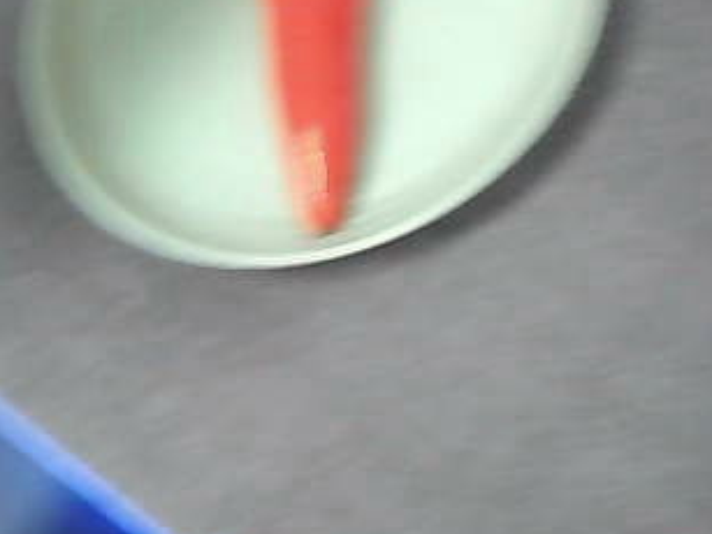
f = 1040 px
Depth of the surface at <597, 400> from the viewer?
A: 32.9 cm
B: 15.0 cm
A
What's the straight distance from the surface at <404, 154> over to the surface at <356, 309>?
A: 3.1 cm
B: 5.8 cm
B
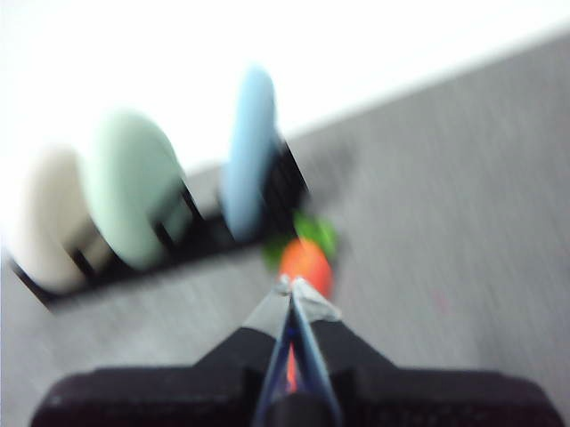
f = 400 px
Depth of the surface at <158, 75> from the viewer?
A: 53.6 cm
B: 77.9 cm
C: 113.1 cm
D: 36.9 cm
B
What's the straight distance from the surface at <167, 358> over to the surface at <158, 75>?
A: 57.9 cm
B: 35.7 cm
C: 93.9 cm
A
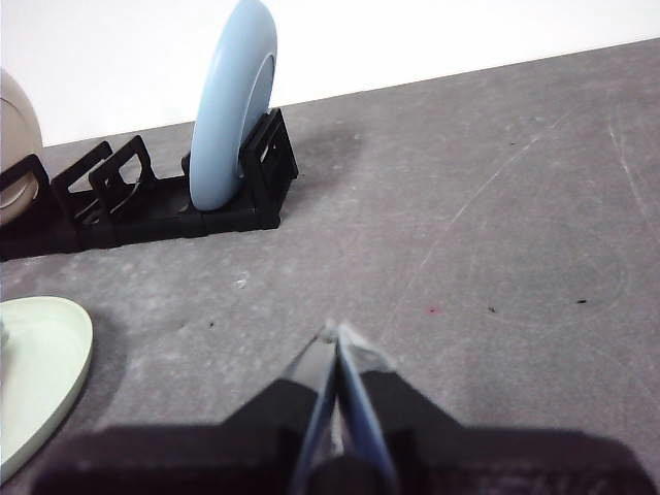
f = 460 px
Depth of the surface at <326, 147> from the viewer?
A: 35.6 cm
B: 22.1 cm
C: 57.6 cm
C
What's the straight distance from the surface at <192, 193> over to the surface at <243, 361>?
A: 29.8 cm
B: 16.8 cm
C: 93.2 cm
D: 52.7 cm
B
